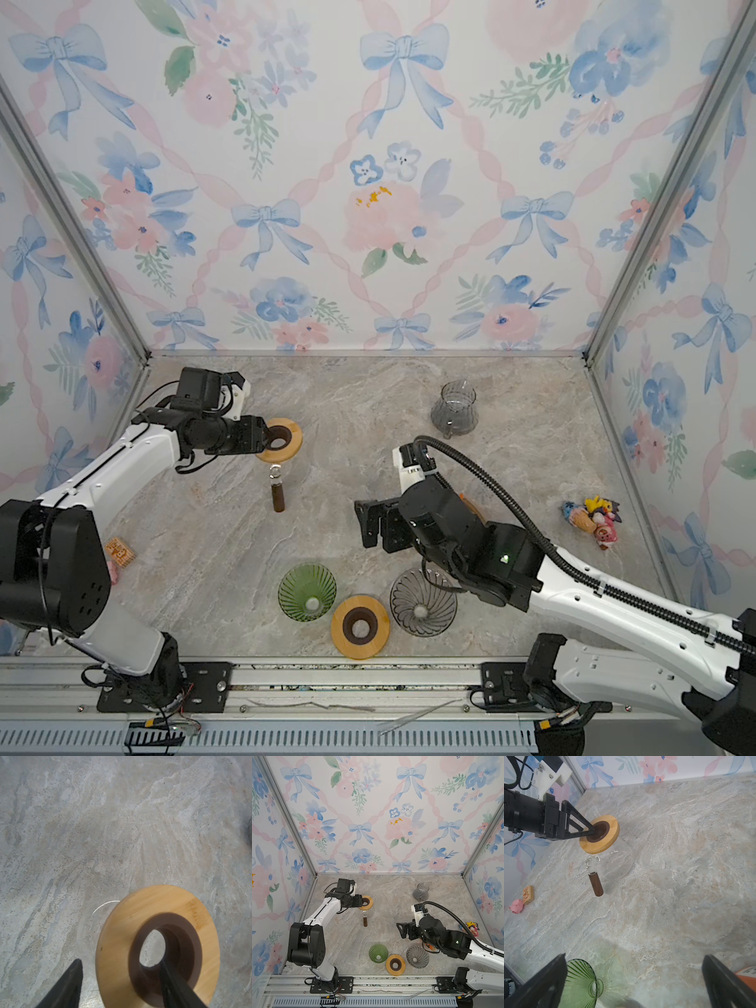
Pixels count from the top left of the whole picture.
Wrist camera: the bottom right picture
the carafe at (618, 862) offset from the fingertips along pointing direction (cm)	34.5
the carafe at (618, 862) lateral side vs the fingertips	left
